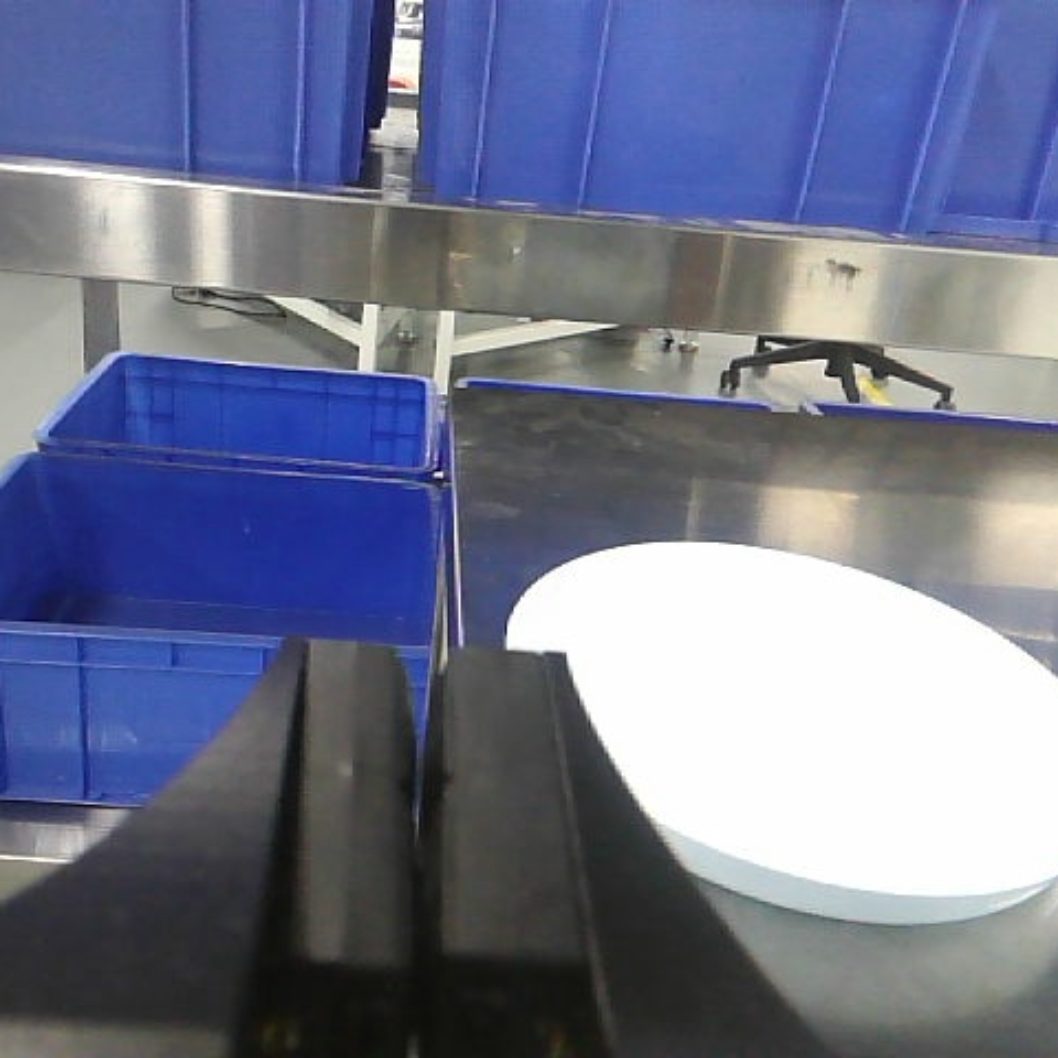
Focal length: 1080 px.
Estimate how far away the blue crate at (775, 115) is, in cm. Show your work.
Actual span ≈ 31.4 cm
Edges: (422, 115), (966, 115)
Apparent span = 966 − 422 = 544 px
Distance from the camera = focal length × actual span ÷ apparent span = 1080 × 31.4 ÷ 544 = 62.3 cm
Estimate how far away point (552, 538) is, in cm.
45.5
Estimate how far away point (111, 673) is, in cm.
83.9
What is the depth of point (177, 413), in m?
1.367
